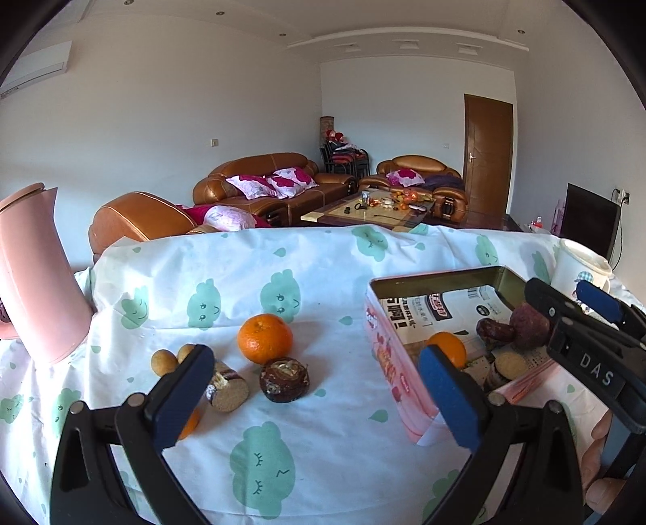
| more distant: point <477, 306> or point <353, 175> | Point <353, 175>. |
| camera range to point <222, 300> | 27 cm. |
| sensor-to-point <229, 80> distance | 216 cm. |
| depth reading for point <477, 299> | 26 cm. |
| Euclidean point <229, 80>–point <416, 183> | 283 cm. |
| point <311, 217> observed depth | 169 cm. |
| 3D distance between point <311, 217> and point <477, 306> | 153 cm. |
